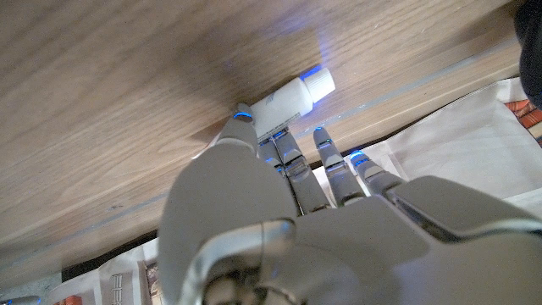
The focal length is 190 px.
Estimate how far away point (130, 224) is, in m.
0.360
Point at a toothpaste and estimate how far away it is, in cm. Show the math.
Location: (288, 101)
Edge pixels: (282, 87), (300, 116)
Size in pixels = sqrt((300 - 282)^2 + (116 - 87)^2) = 34 px
Real size ≈ 2.3 cm
Distance = focal length * real size / size in pixels = 190 * 2.3 / 34 = 12.9 cm
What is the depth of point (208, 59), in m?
0.102
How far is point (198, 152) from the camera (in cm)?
19.2
